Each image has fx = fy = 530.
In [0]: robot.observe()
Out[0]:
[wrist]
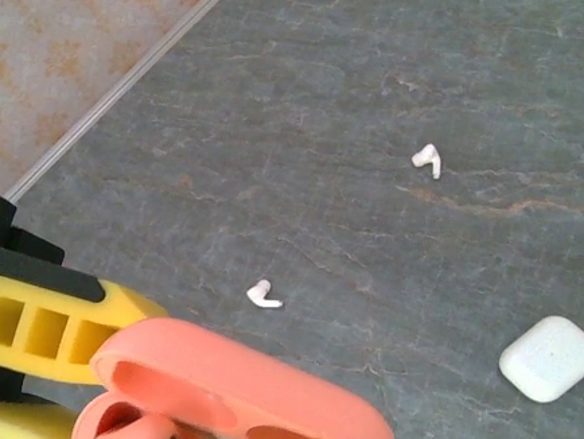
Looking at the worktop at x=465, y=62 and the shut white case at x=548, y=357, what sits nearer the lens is the shut white case.
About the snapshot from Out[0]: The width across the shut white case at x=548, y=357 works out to 6.0 centimeters.
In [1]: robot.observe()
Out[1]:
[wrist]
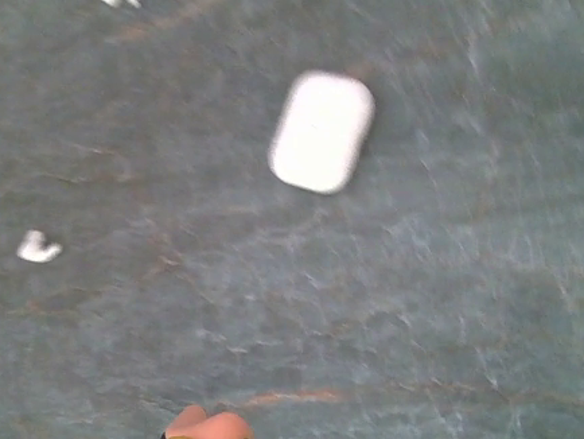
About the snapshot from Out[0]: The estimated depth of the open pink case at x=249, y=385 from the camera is 9.3 centimeters.
